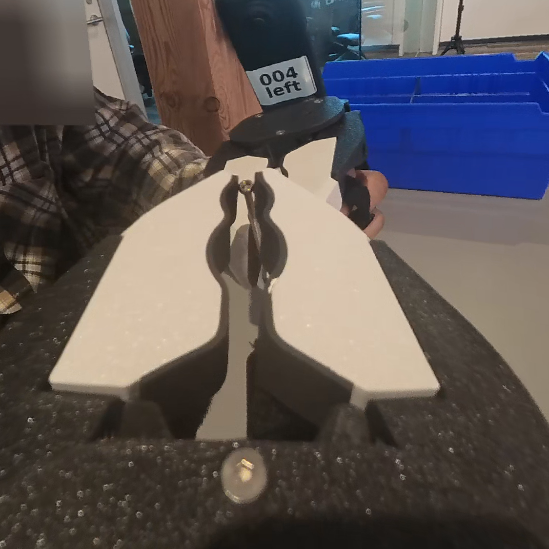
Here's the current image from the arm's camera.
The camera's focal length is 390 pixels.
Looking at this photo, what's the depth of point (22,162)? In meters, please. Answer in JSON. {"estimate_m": 0.362}
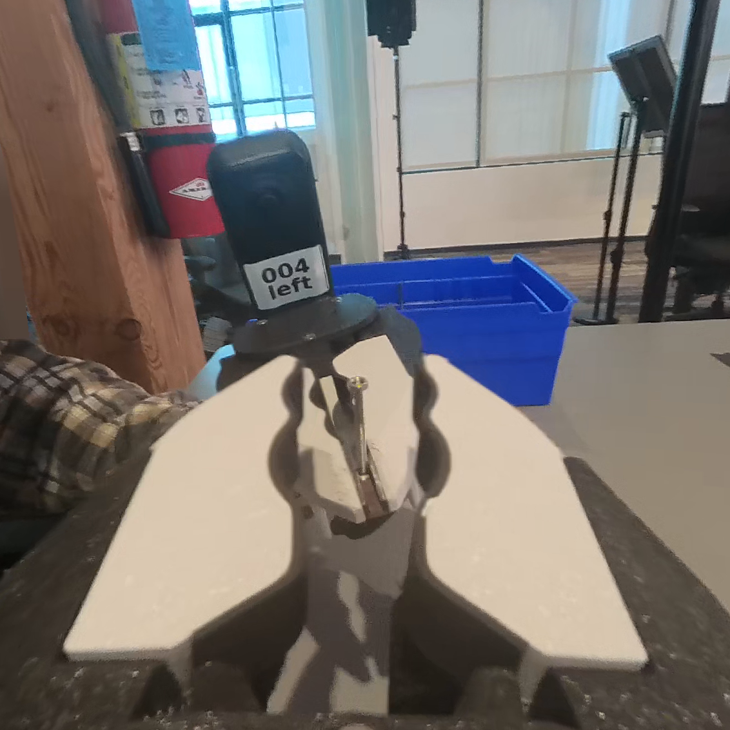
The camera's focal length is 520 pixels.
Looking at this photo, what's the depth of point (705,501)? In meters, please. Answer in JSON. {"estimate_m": 0.346}
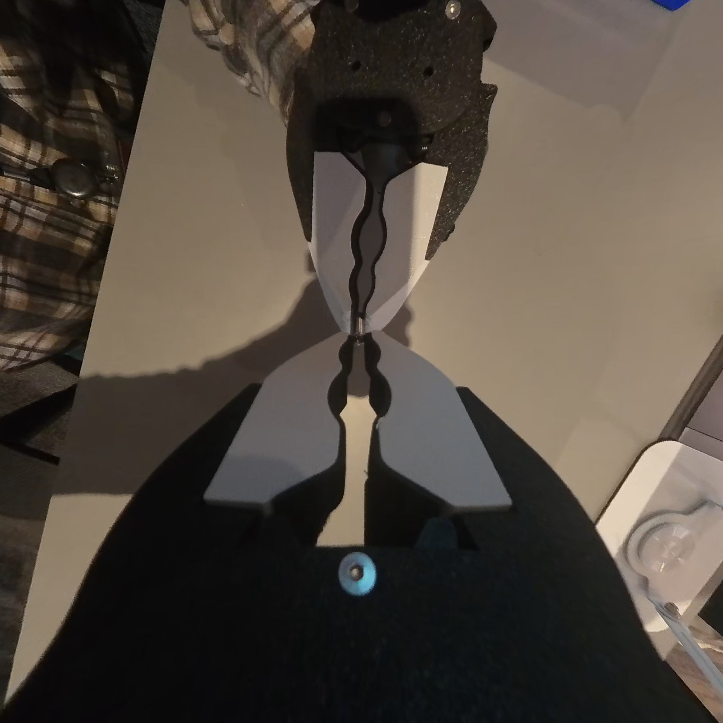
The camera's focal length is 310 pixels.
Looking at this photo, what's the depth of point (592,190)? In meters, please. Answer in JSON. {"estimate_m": 0.284}
